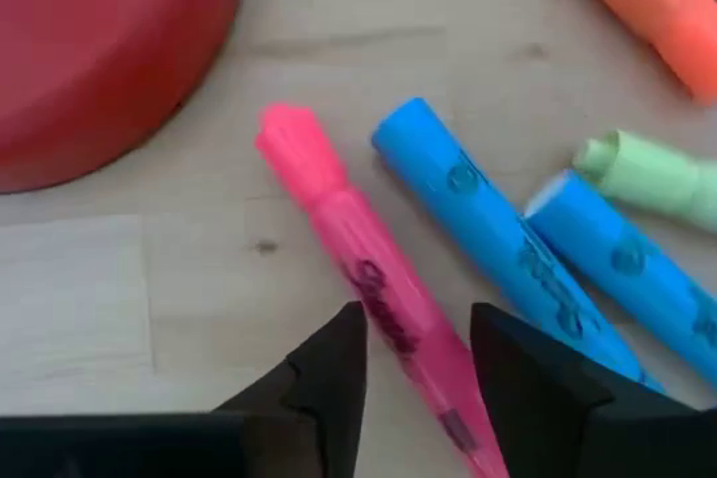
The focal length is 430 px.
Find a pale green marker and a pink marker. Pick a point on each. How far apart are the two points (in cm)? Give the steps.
Pale green marker: pixel (691, 187), depth ≈ 11.9 cm
Pink marker: pixel (365, 284), depth ≈ 11.1 cm
Offset in the image plane ≈ 9.4 cm
Depth offset = 11.9 − 11.1 = 0.8 cm
Distance = √(offset in the image plane² + depth offset²) = √(9.4² + 0.8²) = 9.4 cm
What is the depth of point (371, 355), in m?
0.13
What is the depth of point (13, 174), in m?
0.12
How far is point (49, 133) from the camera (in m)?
0.11
